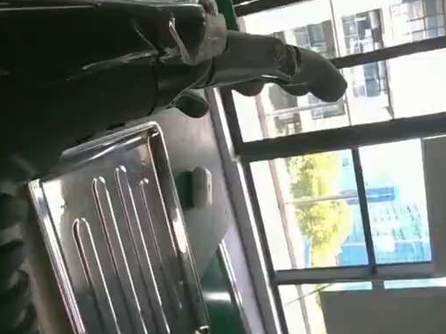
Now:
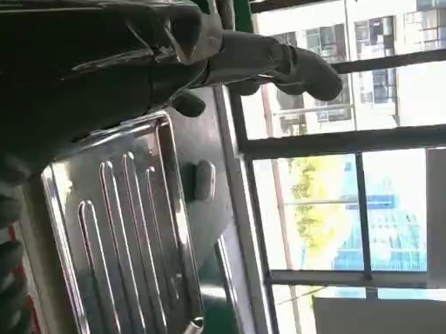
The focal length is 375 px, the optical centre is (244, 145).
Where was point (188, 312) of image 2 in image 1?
[193, 320]
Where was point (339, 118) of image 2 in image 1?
[333, 114]
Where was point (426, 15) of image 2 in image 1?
[412, 6]
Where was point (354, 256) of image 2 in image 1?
[358, 250]
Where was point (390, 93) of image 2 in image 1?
[382, 86]
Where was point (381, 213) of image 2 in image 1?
[381, 206]
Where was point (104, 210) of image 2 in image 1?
[99, 226]
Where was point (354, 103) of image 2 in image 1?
[347, 99]
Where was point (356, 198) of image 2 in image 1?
[356, 193]
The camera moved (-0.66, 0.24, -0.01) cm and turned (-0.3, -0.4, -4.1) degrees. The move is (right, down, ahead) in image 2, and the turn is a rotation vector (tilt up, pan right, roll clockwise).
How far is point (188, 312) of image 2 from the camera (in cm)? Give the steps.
In image 1: (193, 320)
Lens distortion: small
With the camera's turn undone = (193, 320) rotated by (0.3, 0.4, 4.1) degrees = (184, 313)
Shift in x = 184 − 188 = -4 px, too small to triangulate
Depth by eye ≈ 50.6 cm
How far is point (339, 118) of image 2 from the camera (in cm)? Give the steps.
In image 1: (333, 114)
Lens distortion: small
With the camera's turn undone = (333, 114) rotated by (0.3, 0.4, 4.1) degrees = (338, 119)
Shift in x = 338 − 339 = -1 px, too small to triangulate
Depth by eye ≈ 220.3 cm
